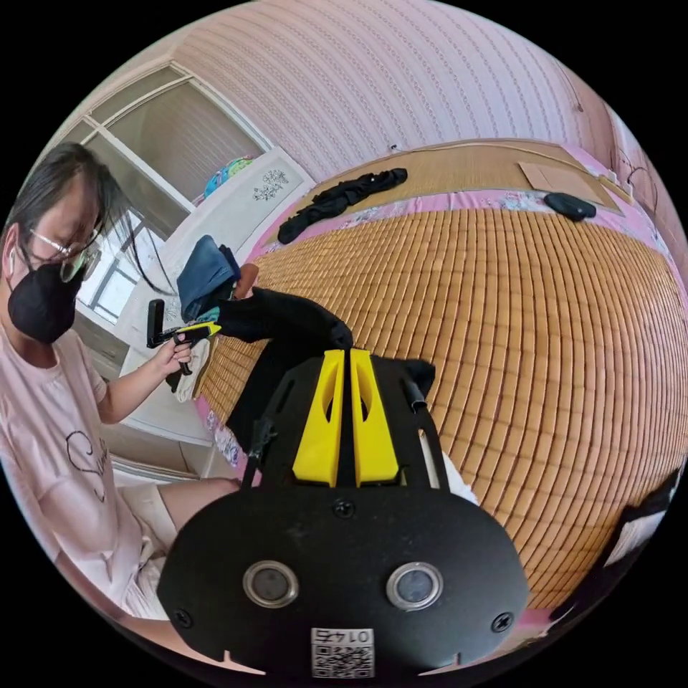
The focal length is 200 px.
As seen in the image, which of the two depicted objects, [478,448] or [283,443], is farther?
[478,448]

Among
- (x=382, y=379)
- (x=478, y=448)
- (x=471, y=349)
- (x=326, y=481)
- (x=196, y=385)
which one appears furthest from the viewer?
(x=196, y=385)

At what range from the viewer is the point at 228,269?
684mm

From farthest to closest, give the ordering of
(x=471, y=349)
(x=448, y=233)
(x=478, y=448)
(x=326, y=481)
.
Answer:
(x=448, y=233) → (x=471, y=349) → (x=478, y=448) → (x=326, y=481)

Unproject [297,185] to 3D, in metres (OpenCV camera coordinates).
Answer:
(-0.434, -1.569, 1.496)

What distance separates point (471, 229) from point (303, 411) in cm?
60.6

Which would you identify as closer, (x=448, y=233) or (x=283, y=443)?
(x=283, y=443)

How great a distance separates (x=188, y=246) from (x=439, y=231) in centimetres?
150.1

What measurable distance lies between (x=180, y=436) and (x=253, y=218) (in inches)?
74.13

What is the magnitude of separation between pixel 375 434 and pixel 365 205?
101.5 cm

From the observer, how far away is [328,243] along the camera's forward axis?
30.15 inches

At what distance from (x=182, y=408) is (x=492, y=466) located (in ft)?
6.076

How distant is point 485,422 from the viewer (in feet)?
0.814

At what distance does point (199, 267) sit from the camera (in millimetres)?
683

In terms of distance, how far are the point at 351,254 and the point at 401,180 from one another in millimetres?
561

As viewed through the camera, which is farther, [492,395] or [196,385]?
[196,385]

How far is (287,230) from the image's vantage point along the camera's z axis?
40.87 inches

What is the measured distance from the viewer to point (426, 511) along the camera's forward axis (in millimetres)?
41

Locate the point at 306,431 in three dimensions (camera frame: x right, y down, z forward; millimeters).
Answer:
(-14, 30, 70)

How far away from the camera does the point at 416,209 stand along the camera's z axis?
57.6 cm

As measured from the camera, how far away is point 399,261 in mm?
497

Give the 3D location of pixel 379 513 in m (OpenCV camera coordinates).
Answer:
(0.010, 0.043, 0.042)

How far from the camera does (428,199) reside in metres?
0.576
